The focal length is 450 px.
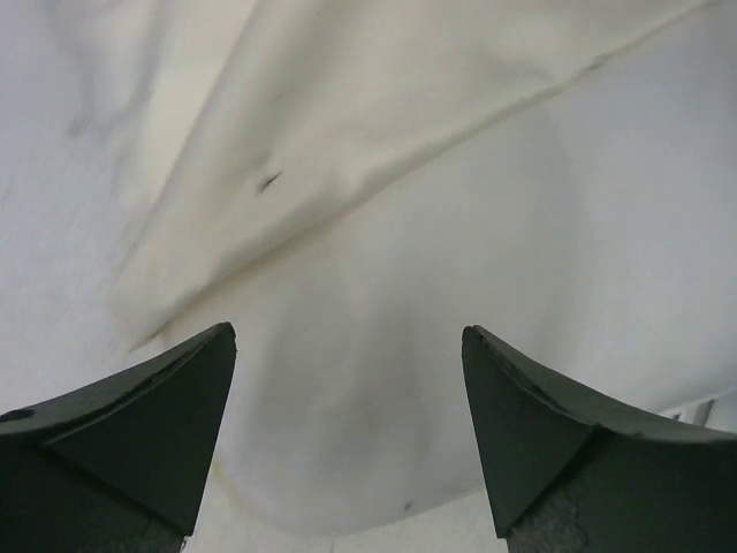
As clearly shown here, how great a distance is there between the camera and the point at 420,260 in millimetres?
292

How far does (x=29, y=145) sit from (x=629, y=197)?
397 mm

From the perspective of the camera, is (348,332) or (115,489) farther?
(348,332)

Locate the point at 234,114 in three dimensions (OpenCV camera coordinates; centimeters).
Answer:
(-7.4, -9.4, 25.3)

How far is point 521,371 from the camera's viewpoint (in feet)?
0.333

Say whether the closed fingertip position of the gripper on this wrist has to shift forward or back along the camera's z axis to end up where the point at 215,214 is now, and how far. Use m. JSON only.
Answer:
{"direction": "forward", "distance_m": 0.109}

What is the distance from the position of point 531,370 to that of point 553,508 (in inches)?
1.23

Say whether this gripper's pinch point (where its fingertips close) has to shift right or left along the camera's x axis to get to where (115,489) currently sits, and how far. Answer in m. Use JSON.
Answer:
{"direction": "left", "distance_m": 0.039}

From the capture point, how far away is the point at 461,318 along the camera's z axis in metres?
0.291

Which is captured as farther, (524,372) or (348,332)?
(348,332)

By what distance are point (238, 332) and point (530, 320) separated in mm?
186

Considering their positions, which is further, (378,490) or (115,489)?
(378,490)

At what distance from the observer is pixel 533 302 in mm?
291

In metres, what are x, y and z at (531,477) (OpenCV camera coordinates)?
(0.033, 0.039, 0.089)

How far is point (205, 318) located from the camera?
11.19 inches

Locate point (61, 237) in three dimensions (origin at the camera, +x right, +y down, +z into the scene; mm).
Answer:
(-199, -29, 293)

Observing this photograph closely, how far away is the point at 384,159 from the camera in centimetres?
26.6

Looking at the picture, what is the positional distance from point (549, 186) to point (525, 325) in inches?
3.60

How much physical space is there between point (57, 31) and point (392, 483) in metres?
0.369

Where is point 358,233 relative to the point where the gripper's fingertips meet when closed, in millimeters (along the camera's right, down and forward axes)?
(0, -48, 140)

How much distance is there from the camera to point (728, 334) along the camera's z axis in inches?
11.43

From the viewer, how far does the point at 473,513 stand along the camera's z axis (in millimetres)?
286

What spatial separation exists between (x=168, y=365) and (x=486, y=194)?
23.7 centimetres

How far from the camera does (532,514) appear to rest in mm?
89

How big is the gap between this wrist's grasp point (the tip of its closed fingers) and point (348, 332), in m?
0.141
